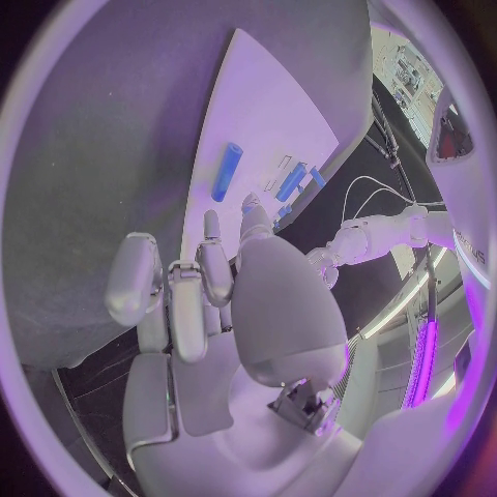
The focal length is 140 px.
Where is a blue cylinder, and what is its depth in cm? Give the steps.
Position in the image: (232, 155)
Opposite edges: (214, 199), (236, 145)
Apparent span = sqrt((236 - 214)^2 + (199 - 145)^2) = 58 px
Physical span ≈ 4.8 cm
Depth = focal length * physical span / apparent span = 140 * 4.8 / 58 = 11.6 cm
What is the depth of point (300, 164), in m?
0.185
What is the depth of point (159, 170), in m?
0.090
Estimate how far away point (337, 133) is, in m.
0.226
